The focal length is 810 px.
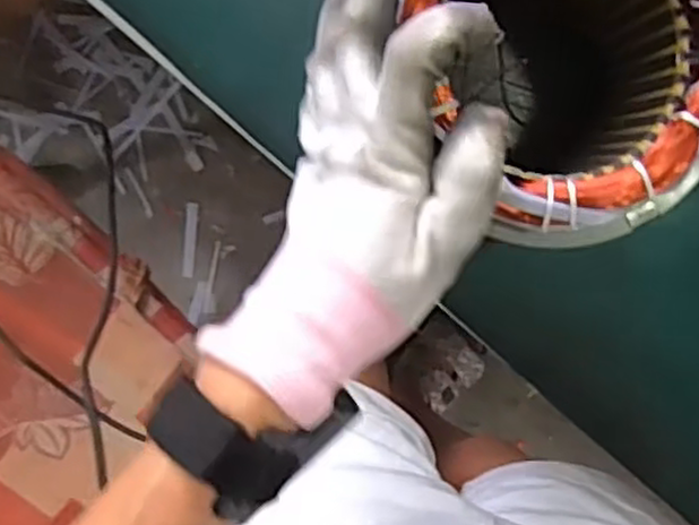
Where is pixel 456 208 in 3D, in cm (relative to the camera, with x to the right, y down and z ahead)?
(3.8, -1.9, 28.6)

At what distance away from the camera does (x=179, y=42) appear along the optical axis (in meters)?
0.47

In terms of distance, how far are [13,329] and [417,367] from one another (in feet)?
1.80

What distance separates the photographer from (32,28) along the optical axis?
1172 millimetres

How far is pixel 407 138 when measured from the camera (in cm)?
28.5

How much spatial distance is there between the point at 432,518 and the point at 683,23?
30.6 cm

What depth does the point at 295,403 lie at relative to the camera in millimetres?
284

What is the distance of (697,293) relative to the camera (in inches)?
18.52

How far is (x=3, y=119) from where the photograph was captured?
1.19 metres

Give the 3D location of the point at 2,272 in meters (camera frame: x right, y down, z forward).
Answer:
(-0.268, 0.008, 0.681)

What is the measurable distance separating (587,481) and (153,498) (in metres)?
0.39

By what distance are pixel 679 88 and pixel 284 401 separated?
0.20m

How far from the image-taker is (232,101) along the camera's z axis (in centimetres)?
47.0

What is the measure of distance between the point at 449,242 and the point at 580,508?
327mm

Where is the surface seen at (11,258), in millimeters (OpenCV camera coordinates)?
(-261, -3, 681)

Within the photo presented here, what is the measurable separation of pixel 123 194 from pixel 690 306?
883 mm

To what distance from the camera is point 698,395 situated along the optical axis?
476 mm

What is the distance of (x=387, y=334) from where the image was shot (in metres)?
0.30
